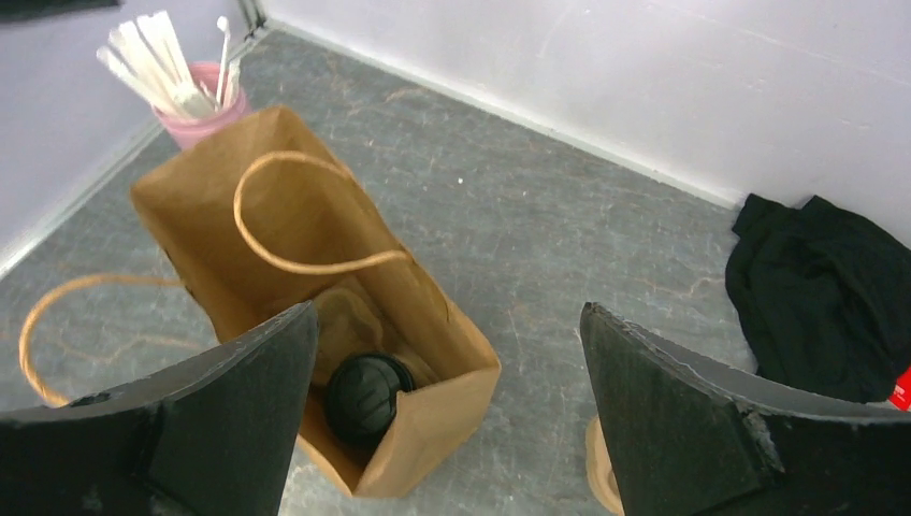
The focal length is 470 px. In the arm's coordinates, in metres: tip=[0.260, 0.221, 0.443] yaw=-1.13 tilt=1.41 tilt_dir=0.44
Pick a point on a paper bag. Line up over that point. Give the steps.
Paper bag: pixel (308, 220)
Where the gripper would land: (444, 415)
Gap right in the image: about -0.137 m
Gap up in the image: about 0.202 m
Image right, in the arm's axes = (cos(yaw), sin(yaw)) = (cos(-1.13), sin(-1.13)) = (0.427, -0.904)
Image up, in the arm's axes = (-sin(yaw), cos(yaw)) = (0.904, 0.427)
Move = gap right * image right + gap up * image up = -0.137 * (0.427, -0.904) + 0.202 * (0.904, 0.427) = (0.124, 0.210) m
New position = tip + move = (0.260, 0.221) + (0.124, 0.210) = (0.384, 0.431) m
Length of the move = sqrt(0.124^2 + 0.210^2) = 0.244 m
Lined up before moving (within 0.02 m)? 0.244 >= 0.02, so no
